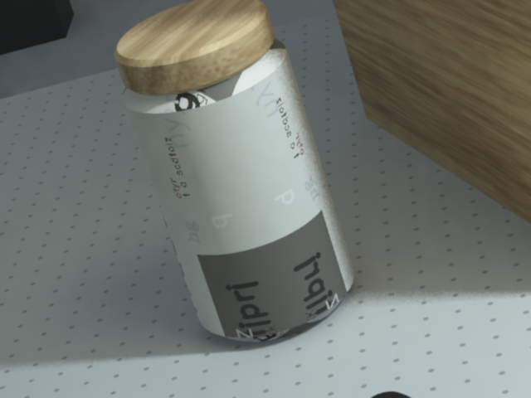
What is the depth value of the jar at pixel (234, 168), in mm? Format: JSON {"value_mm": 687}
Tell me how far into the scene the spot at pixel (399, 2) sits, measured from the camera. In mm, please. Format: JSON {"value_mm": 784}
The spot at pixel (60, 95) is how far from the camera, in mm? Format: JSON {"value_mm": 1046}
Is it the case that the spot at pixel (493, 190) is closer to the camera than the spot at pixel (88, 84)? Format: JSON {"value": true}
